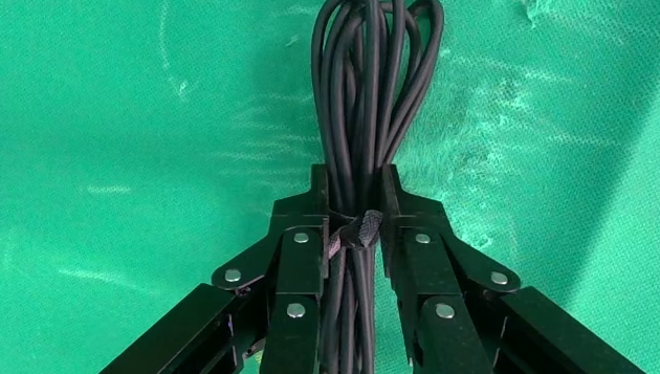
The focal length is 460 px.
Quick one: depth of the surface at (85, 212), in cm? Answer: 19.9 centimetres.
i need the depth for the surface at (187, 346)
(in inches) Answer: 3.5 inches.
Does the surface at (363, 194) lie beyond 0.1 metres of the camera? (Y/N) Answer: Y.
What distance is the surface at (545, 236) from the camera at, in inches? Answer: 6.8 inches.
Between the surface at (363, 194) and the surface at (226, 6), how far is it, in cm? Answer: 8.7 centimetres.
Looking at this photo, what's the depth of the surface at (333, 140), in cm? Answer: 15.3 centimetres.
